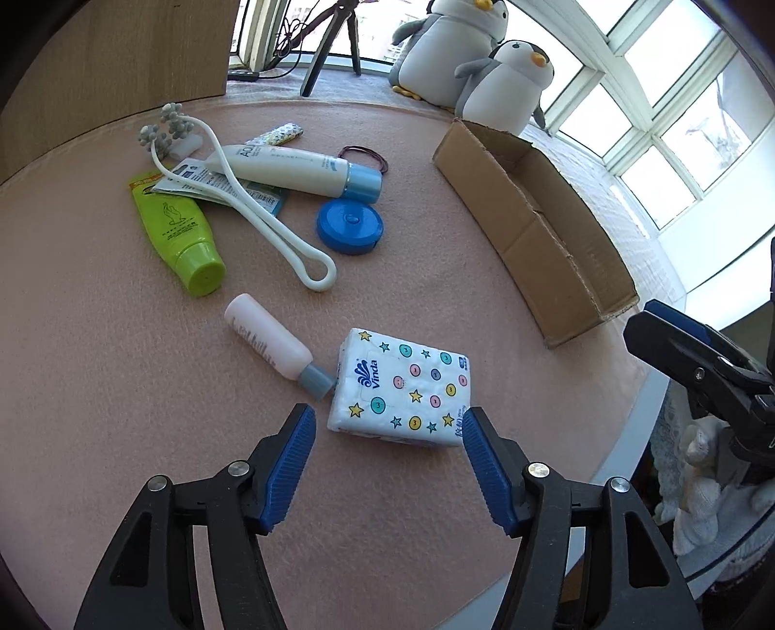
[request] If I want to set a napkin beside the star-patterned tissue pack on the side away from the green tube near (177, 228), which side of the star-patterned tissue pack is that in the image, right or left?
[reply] Right.
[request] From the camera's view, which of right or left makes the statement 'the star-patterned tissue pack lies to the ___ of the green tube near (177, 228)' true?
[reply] Right.
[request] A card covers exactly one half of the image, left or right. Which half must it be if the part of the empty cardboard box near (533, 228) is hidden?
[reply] Right.
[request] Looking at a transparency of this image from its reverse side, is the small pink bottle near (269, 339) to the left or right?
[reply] Right.
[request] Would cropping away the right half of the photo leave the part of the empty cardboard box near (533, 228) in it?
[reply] No.
